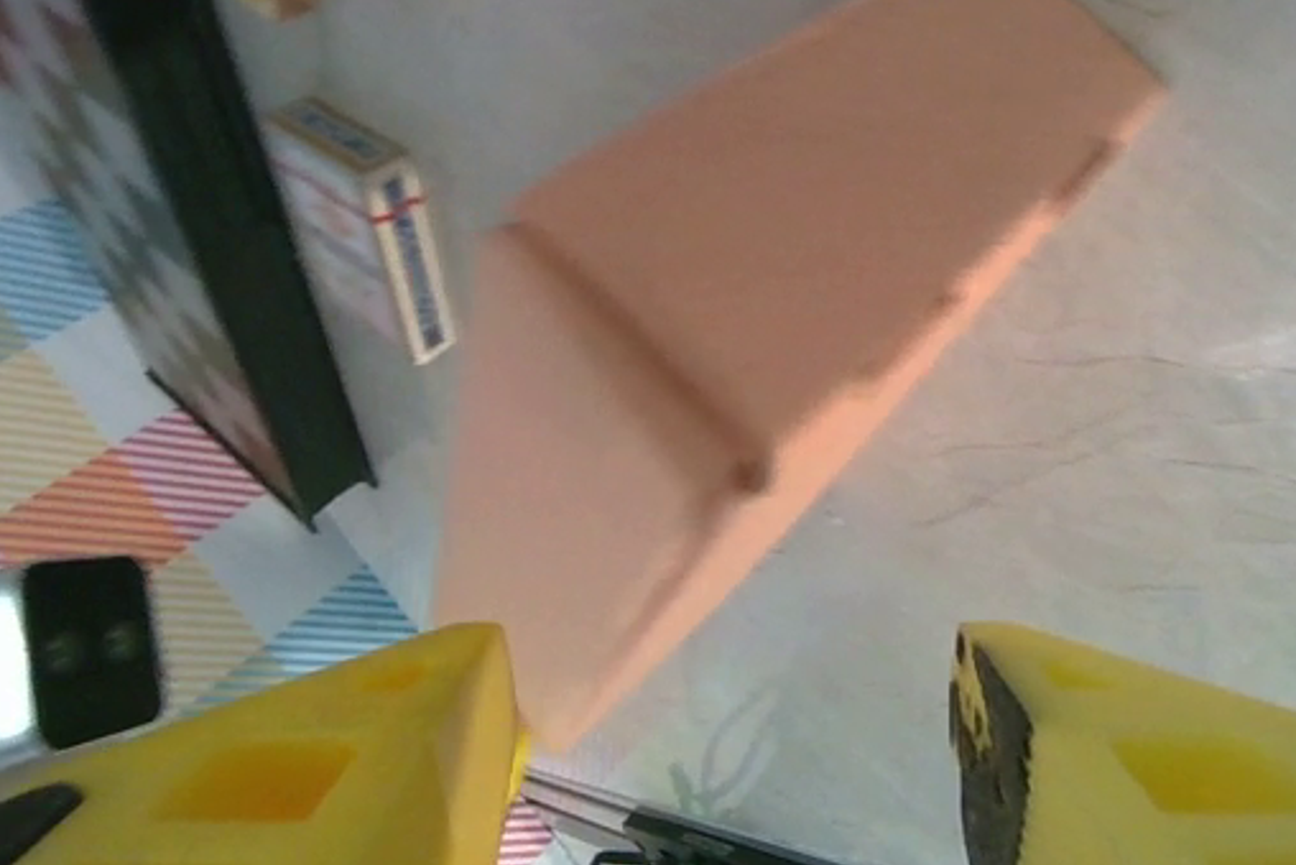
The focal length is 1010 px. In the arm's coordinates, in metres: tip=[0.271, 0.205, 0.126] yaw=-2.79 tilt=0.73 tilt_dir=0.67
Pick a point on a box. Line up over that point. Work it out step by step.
Box: pixel (776, 297)
Where the gripper would land: (1190, 166)
Offset right in the picture ~ -0.019 m
Offset up in the picture ~ 0.015 m (as if seen from straight overhead; perspective puts the point's pixel below the landing spot)
Picture right, in the arm's axes = (cos(yaw), sin(yaw)) = (cos(-2.79), sin(-2.79)) = (-0.939, -0.344)
Picture up, in the arm's axes = (-sin(yaw), cos(yaw)) = (0.344, -0.939)
Move = offset right * picture right + offset up * picture up = -0.019 * (-0.939, -0.344) + 0.015 * (0.344, -0.939) = (0.023, -0.008) m
Target = tip + move = (0.271, 0.205) + (0.023, -0.008) = (0.294, 0.197) m
Distance to move = sqrt(0.023**2 + (-0.008)**2) = 0.024 m
Lined up before moving (within 0.02 m)? 0.024 >= 0.02, so no
